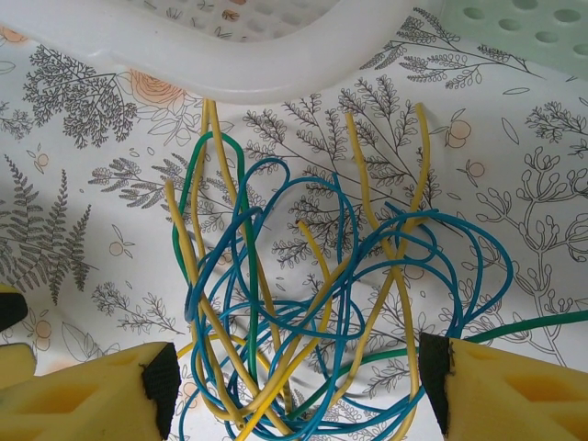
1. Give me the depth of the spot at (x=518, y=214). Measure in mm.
161 mm.
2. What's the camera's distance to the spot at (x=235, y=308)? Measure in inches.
7.1 in.
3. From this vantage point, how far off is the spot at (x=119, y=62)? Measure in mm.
86 mm.
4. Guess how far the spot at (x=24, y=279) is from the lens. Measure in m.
0.211 m.
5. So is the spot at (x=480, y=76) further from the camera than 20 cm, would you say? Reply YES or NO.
NO.
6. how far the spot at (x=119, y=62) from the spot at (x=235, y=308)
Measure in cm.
12.7 cm.
